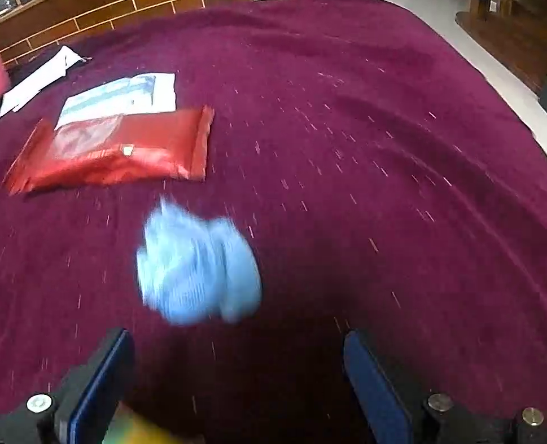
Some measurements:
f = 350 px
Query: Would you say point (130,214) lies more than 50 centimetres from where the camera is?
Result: no
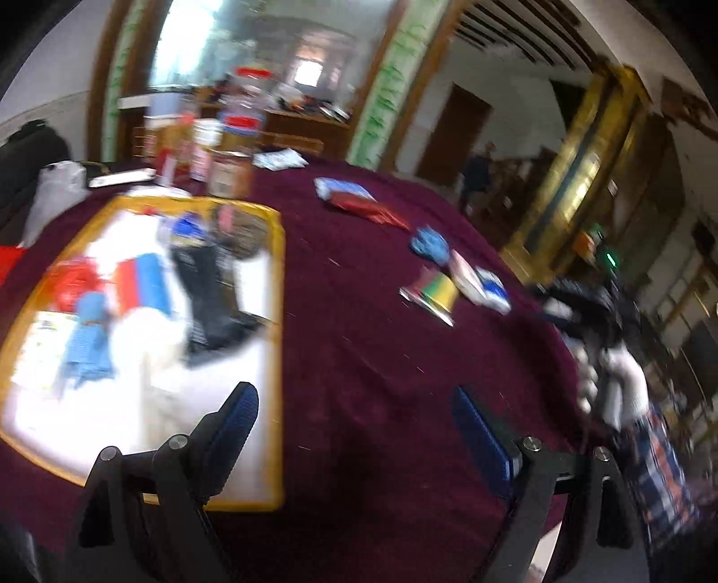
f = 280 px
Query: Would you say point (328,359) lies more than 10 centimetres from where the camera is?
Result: yes
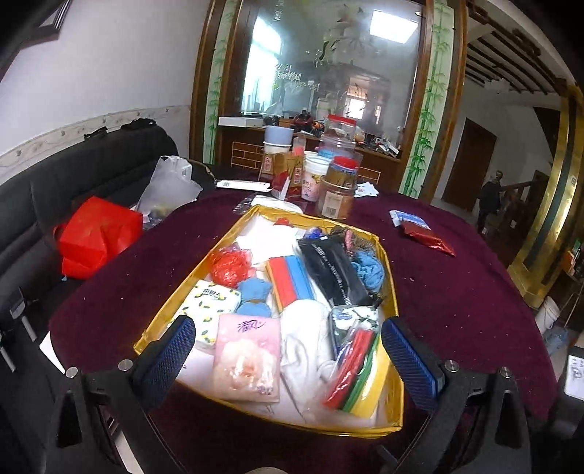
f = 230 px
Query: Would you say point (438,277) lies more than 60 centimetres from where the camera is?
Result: no
